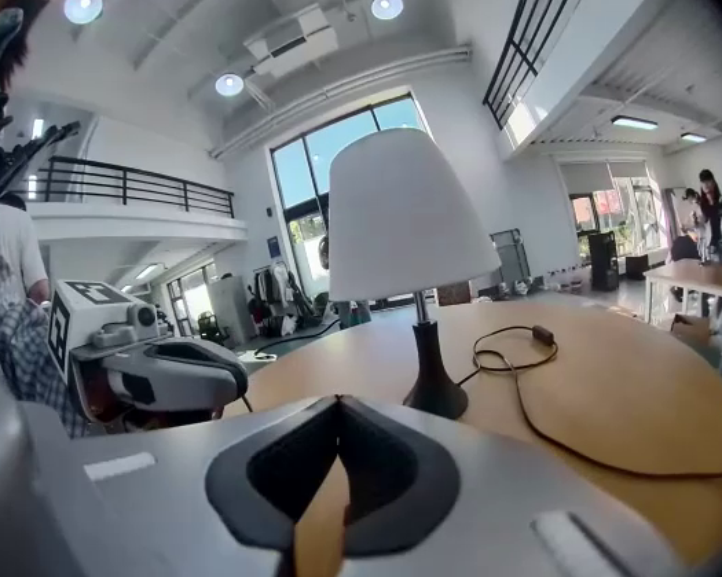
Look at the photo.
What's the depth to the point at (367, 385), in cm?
37 centimeters.

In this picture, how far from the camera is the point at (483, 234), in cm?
19 centimeters.

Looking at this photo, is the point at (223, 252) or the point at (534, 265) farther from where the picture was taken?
The point at (223, 252).

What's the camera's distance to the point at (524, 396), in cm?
23 centimeters.

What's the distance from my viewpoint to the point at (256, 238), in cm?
425 centimeters.

